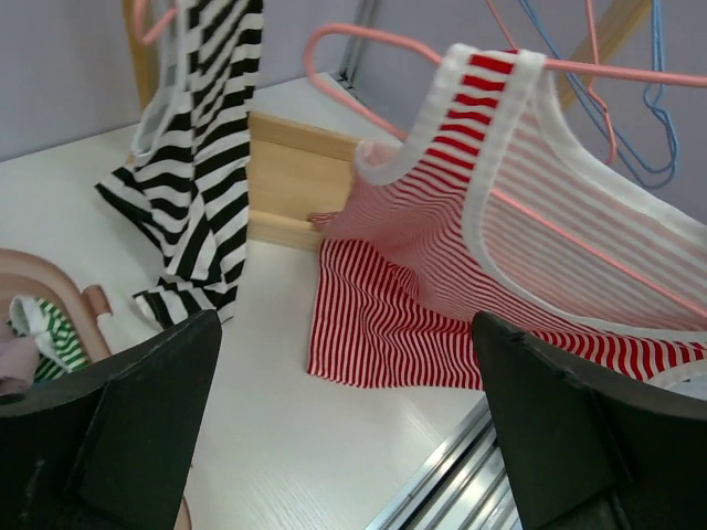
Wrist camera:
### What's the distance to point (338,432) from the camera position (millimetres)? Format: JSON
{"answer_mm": 545}

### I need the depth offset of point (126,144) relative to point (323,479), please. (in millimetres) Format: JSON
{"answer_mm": 196}

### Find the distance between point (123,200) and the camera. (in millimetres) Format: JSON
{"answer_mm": 590}

